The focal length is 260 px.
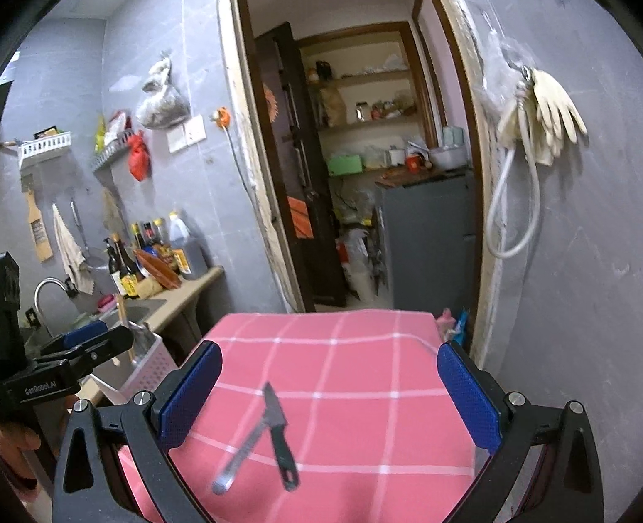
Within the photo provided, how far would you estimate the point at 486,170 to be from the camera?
599mm

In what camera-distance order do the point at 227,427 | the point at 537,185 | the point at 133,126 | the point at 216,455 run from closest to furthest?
the point at 216,455 < the point at 227,427 < the point at 537,185 < the point at 133,126

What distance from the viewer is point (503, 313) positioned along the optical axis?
72.3 centimetres

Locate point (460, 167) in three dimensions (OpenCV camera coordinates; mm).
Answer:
(647, -447, 1018)

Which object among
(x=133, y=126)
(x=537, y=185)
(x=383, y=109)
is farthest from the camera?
(x=383, y=109)

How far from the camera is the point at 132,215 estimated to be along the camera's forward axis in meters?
0.910

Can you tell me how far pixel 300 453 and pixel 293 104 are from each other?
5.245 ft

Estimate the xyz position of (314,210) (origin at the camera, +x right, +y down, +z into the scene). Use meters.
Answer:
(-0.045, -0.314, 1.549)

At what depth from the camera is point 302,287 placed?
0.977 meters

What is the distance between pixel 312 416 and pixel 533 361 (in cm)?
73.5

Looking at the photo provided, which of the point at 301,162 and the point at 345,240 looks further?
the point at 345,240

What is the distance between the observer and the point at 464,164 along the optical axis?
1022mm

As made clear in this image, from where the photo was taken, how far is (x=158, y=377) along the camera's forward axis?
0.890 ft

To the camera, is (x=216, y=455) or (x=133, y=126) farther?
(x=133, y=126)

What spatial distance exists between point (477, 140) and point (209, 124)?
2.742 feet

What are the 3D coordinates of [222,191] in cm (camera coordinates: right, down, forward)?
(-32.9, -23.2, 78.1)

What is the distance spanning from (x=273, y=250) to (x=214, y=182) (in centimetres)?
31.0

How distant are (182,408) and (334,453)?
23.7 cm

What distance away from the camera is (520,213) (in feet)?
1.875

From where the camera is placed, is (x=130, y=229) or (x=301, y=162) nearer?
(x=130, y=229)

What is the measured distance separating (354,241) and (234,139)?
1136 mm

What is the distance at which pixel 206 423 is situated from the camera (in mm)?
300

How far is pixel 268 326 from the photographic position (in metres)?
0.490
